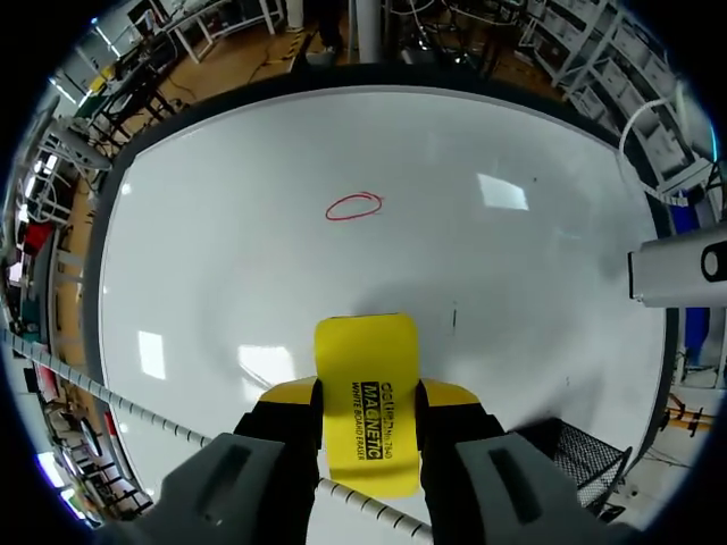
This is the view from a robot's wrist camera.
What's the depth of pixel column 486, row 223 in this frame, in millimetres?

172 millimetres from the camera.

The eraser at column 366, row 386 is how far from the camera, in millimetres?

Around 98 millimetres.

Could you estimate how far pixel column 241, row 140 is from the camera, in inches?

Pixel column 241, row 140 sits about 7.6 inches away.

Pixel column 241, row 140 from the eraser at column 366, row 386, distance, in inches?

The distance is about 9.9 inches.

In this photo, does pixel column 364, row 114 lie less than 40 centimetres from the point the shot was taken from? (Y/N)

Y

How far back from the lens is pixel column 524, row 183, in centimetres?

It's roughly 17.7 centimetres from the lens.

